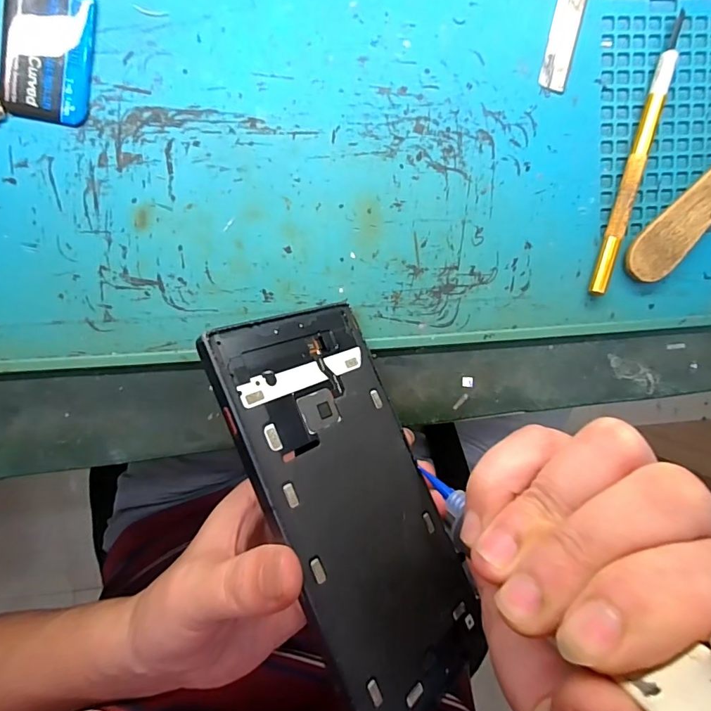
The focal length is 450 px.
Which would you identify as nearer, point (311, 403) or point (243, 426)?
point (243, 426)

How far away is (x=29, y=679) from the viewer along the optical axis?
9.05 inches

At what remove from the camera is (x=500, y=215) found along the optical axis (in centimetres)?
22.4

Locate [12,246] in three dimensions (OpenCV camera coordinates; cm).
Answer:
(-15.1, -4.8, 20.1)

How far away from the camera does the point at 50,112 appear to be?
0.20m

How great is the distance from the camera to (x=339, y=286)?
0.718 ft

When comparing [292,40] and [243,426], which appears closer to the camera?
[243,426]

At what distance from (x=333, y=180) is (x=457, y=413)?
0.13m

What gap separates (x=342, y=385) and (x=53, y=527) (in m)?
1.03

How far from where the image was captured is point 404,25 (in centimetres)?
21.1

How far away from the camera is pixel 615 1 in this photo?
219 millimetres

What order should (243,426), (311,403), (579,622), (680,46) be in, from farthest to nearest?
(680,46) → (311,403) → (243,426) → (579,622)

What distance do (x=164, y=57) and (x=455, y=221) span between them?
14.8 cm

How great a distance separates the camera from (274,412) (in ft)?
0.56

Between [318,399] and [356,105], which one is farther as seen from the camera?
[356,105]

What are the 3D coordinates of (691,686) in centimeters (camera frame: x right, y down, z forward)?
(6.5, 6.4, 8.6)

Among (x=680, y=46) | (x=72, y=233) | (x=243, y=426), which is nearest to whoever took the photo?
(x=243, y=426)

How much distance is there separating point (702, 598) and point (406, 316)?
0.15 meters

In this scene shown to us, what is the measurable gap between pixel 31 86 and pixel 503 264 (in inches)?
8.81

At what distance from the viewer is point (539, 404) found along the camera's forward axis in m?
0.24

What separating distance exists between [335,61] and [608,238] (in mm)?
155

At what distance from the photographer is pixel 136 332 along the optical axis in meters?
0.21

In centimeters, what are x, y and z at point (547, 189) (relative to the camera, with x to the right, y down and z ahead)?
(9.4, -8.1, 22.5)
